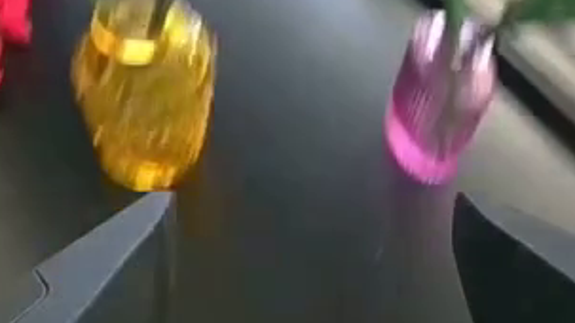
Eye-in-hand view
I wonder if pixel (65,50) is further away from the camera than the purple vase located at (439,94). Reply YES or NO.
YES.
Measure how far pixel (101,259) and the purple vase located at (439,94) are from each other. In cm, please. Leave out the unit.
28.2
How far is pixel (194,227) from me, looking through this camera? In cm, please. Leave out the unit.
34.2
